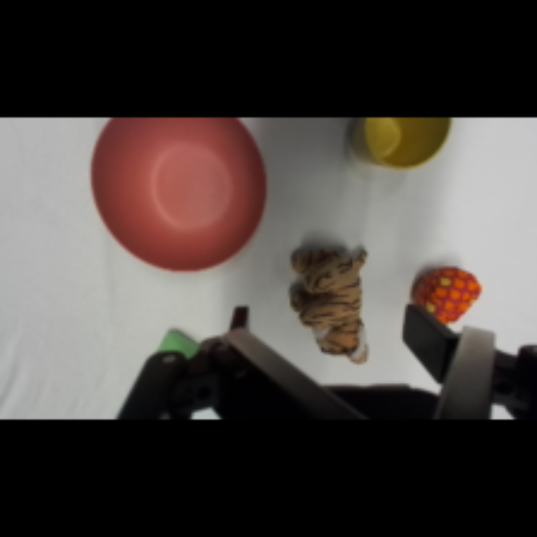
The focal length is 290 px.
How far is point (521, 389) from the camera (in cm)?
10.0
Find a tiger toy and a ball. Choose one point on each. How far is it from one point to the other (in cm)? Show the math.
Tiger toy: pixel (329, 300), depth ≈ 31.2 cm
Ball: pixel (447, 293), depth ≈ 31.8 cm
Offset in the image plane ≈ 13.0 cm
Depth offset = 31.8 - 31.2 = 0.6 cm
Distance = √(offset in the image plane² + depth offset²) = √(13.0² + 0.6²) = 13.0 cm
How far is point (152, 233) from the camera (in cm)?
33.0
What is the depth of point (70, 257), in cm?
35.7
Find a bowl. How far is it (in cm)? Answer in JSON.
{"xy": [180, 190], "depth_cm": 33.8}
